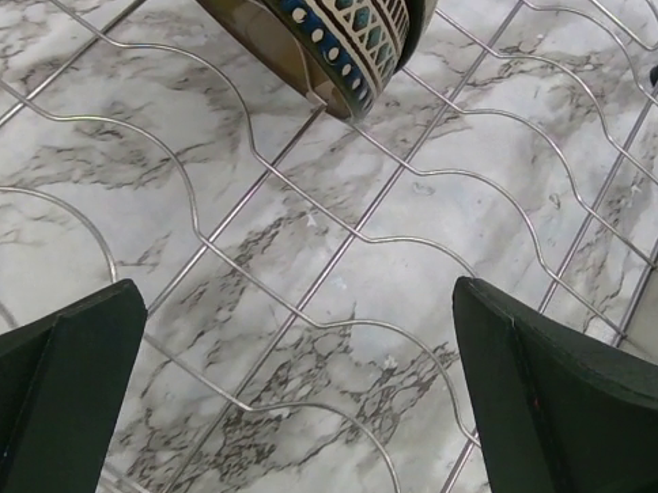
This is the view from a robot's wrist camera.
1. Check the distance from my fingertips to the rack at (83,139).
~144 millimetres
